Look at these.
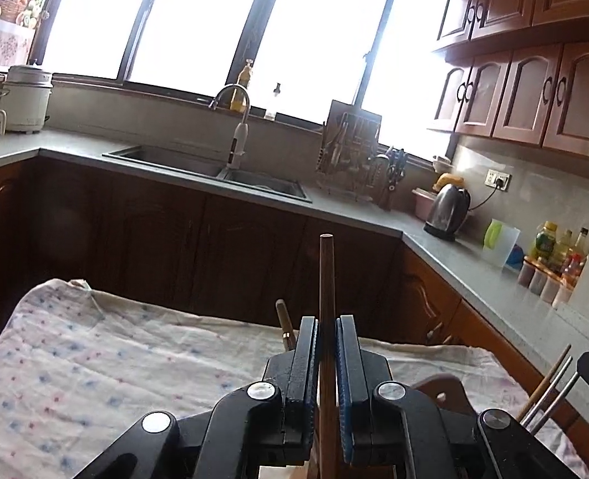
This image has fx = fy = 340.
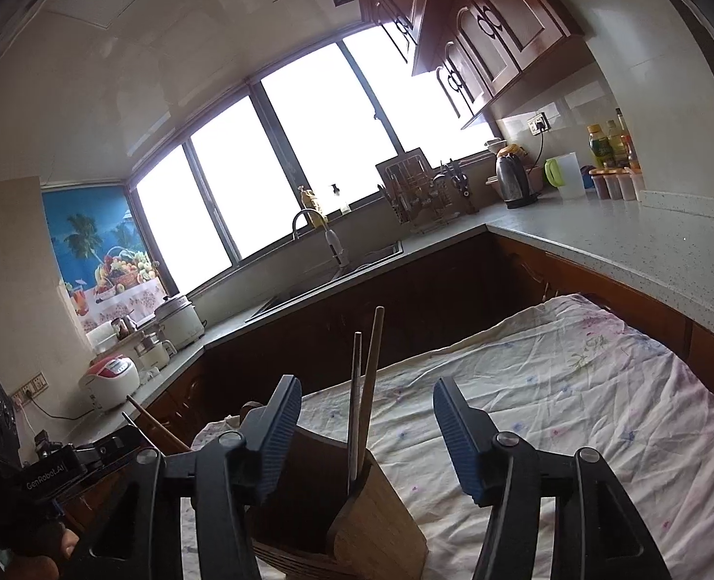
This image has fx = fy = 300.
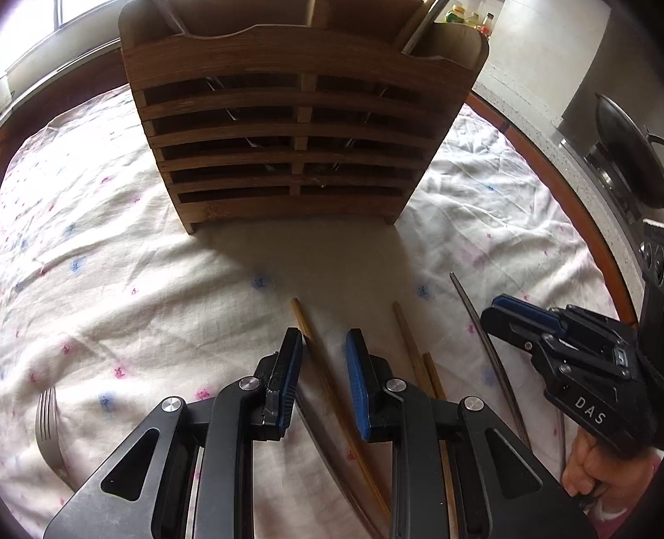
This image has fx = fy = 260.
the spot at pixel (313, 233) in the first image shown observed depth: 4 ft.
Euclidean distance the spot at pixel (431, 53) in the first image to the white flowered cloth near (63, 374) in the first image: 7 ft.
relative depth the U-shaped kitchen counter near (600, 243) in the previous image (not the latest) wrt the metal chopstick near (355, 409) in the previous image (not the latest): 1 ft.
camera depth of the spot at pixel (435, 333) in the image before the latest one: 4 ft.
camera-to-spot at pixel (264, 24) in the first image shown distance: 5 ft.
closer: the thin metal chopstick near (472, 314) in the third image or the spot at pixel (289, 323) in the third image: The spot at pixel (289, 323) in the third image.
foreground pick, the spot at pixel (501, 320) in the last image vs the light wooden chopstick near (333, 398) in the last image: The light wooden chopstick near (333, 398) in the last image.
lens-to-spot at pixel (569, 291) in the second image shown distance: 2 ft.
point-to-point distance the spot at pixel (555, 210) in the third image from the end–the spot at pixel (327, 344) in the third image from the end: 5 ft.
